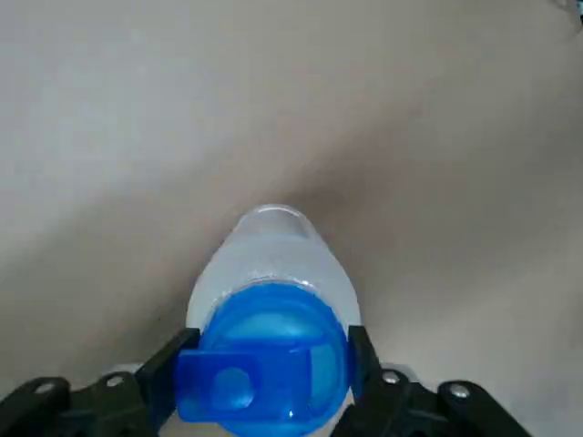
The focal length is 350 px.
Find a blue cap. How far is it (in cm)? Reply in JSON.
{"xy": [266, 373], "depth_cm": 12.7}
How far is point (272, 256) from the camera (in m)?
0.18
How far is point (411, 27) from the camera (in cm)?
38.2
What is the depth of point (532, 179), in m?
0.44
